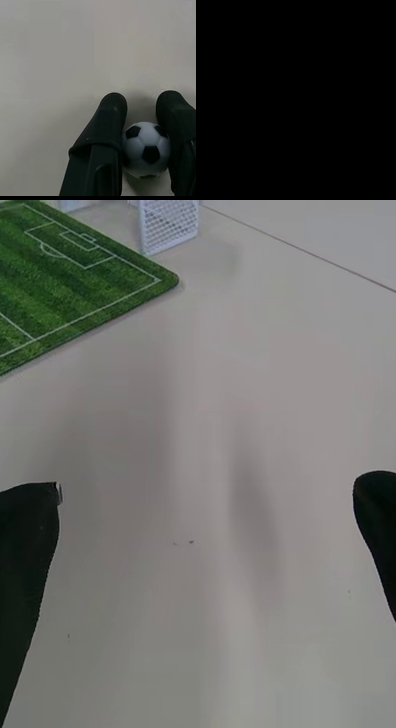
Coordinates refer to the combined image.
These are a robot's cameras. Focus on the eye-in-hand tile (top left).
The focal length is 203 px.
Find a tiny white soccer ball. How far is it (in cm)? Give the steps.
Pixel: (147, 148)
Endpoints: (146, 122), (146, 178)
Size in pixels = 178 − 122 = 56 px
Physical size ≈ 2.1 cm
Depth = focal length × physical size ÷ size in pixels = 203 × 2.1 ÷ 56 = 7.6 cm
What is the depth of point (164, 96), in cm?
8.8
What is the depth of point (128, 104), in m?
0.103
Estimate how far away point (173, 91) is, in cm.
9.1
